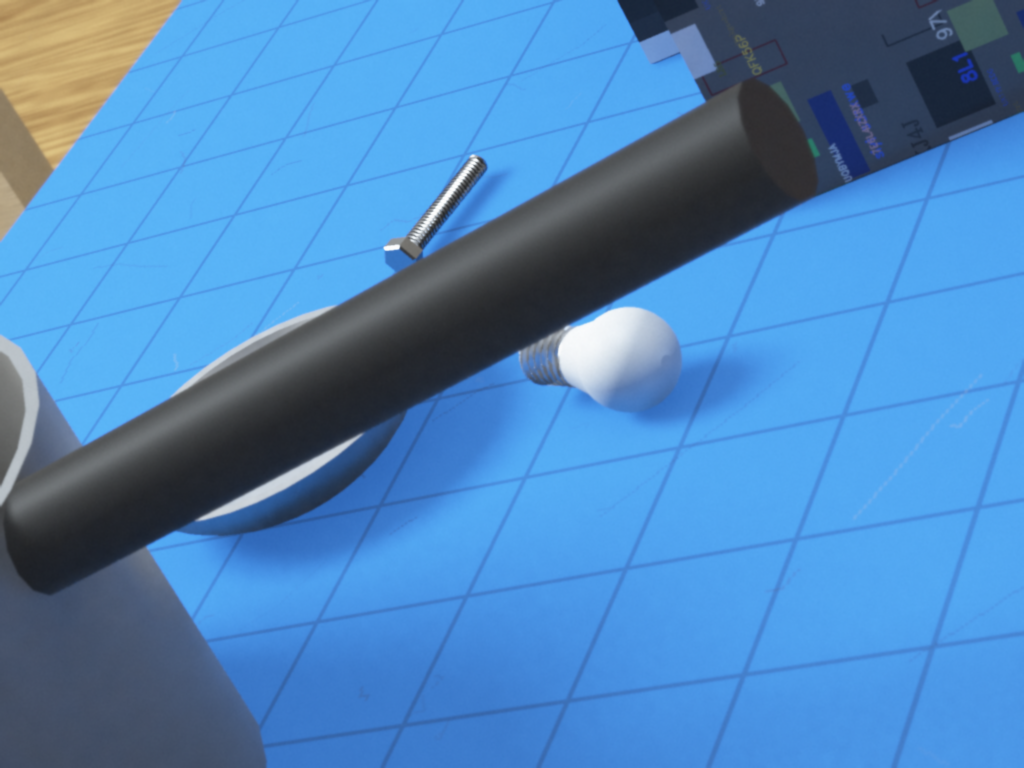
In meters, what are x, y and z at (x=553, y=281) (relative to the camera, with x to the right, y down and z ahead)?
(0.007, -0.017, 0.503)

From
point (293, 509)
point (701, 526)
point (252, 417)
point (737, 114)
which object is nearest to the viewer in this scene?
point (737, 114)

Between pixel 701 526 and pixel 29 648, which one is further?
pixel 701 526

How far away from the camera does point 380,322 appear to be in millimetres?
519

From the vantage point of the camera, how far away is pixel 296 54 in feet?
3.138

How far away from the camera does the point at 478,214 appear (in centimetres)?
80.2

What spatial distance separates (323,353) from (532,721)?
112 millimetres

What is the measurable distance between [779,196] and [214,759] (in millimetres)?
192

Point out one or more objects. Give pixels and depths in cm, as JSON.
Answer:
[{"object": "bulb", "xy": [610, 359], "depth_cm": 66.7}]

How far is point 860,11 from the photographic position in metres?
0.696

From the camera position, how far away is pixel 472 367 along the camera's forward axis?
520 mm

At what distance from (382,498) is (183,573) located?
0.053m

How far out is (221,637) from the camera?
2.256 feet

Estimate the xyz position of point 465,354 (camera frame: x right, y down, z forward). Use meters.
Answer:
(-0.008, -0.005, 0.516)

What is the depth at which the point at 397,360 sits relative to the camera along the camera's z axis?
1.703 feet

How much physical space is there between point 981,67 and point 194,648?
22.7cm

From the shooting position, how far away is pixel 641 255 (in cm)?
49.7

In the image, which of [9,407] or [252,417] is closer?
[252,417]
